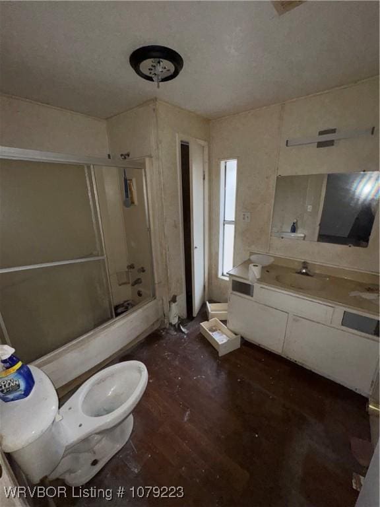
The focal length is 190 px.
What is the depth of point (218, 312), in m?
2.424
